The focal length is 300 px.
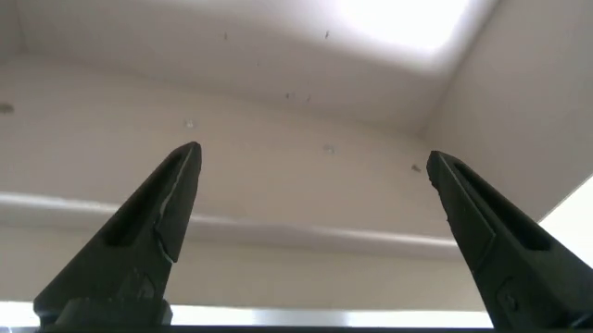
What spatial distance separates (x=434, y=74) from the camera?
259 mm

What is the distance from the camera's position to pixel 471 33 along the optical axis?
232mm

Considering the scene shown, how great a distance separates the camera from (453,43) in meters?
0.241
